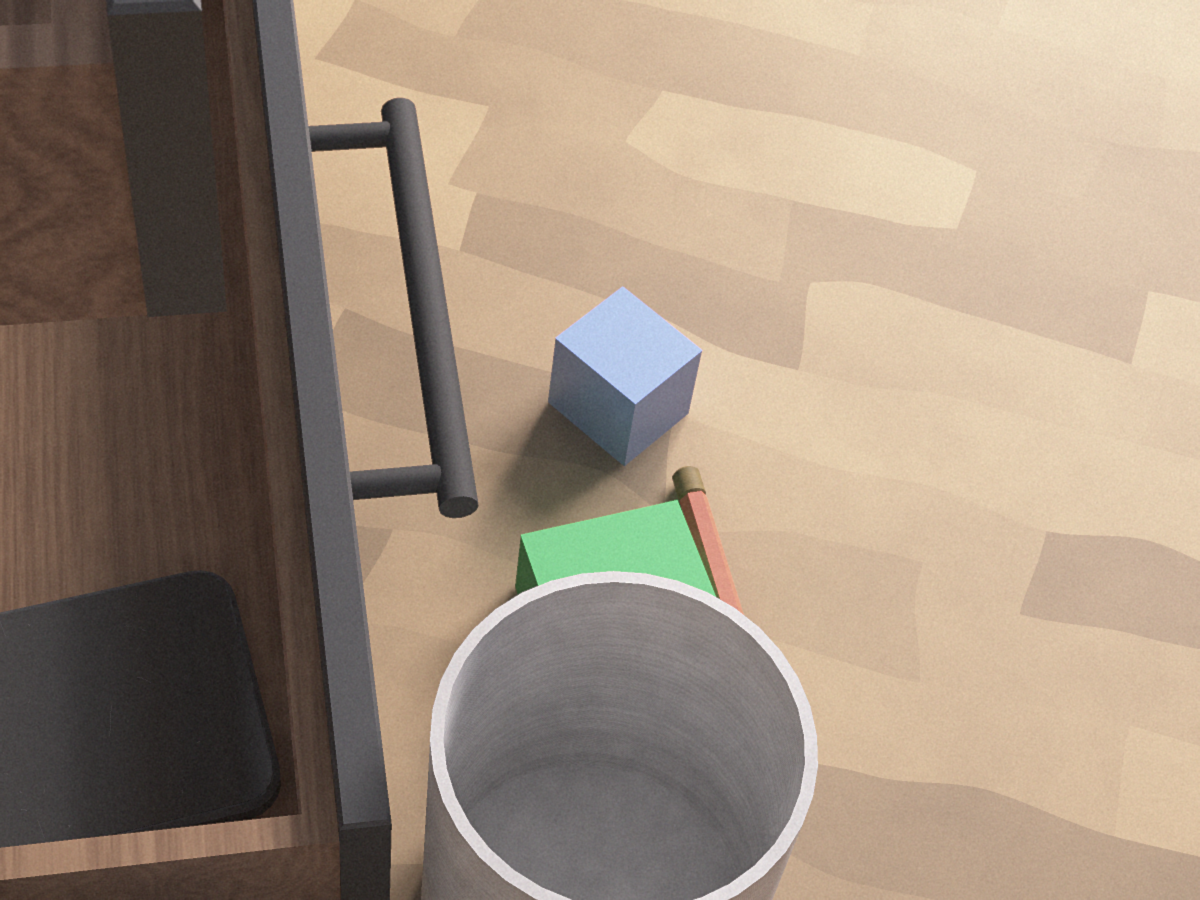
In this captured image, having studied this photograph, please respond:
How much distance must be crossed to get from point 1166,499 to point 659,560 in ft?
0.57

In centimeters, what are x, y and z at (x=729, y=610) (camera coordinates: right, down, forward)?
(3.1, 3.8, 50.8)

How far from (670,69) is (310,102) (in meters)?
0.13

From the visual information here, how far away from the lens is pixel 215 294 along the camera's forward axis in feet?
1.06

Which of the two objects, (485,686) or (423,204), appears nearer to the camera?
(485,686)

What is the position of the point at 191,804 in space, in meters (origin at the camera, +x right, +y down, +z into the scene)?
(-0.105, 0.091, 0.546)

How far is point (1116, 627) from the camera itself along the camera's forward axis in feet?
2.09

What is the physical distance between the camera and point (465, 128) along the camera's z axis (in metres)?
0.73

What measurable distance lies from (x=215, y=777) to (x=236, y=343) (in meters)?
0.15

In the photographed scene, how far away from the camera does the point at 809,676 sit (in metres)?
0.62

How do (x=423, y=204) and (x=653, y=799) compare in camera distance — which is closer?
(x=653, y=799)

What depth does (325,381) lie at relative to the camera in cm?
55.8

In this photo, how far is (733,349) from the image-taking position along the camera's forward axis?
683 millimetres

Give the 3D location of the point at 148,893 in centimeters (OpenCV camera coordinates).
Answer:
(-10.7, 10.5, 50.4)

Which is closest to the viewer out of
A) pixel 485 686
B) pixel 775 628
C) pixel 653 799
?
pixel 485 686

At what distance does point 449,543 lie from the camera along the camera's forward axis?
2.072ft

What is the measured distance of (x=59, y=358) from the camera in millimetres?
632

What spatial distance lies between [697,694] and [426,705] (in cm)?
9.5

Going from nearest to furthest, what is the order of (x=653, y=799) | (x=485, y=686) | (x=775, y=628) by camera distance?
(x=485, y=686)
(x=653, y=799)
(x=775, y=628)

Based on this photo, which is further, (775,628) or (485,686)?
(775,628)

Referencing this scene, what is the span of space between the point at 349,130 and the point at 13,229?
34.7 centimetres

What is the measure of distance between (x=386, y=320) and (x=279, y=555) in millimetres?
153

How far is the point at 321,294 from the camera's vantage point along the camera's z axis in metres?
0.57
